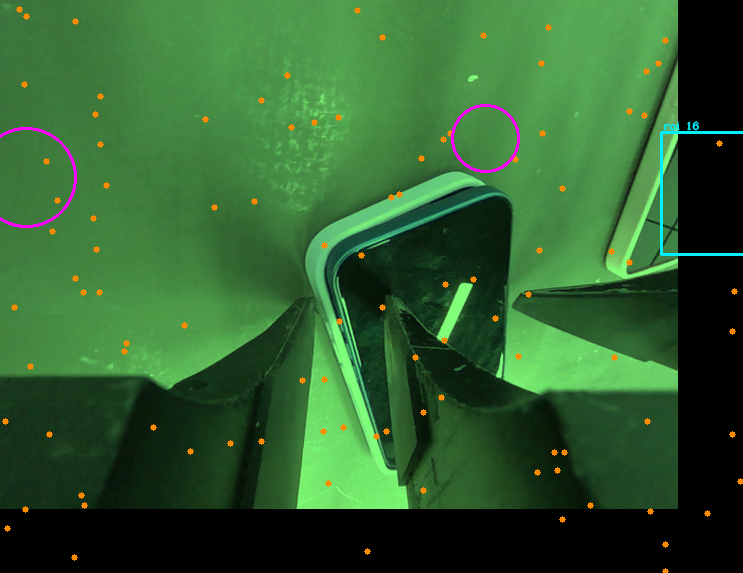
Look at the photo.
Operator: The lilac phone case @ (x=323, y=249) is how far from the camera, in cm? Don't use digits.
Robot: fourteen centimetres
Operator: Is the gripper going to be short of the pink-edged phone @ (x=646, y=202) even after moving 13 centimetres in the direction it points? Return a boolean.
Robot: false
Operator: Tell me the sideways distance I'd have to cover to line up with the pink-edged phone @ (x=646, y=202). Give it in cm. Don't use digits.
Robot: fifteen centimetres to the right
